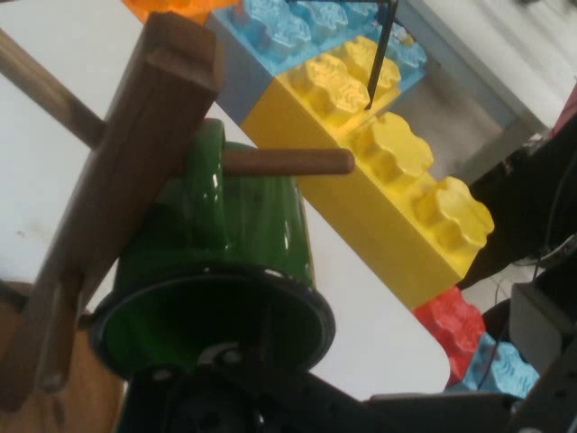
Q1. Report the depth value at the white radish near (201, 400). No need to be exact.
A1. No white radish in this image.

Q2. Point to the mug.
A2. (224, 234)

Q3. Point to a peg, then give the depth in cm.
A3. (289, 162), 18 cm

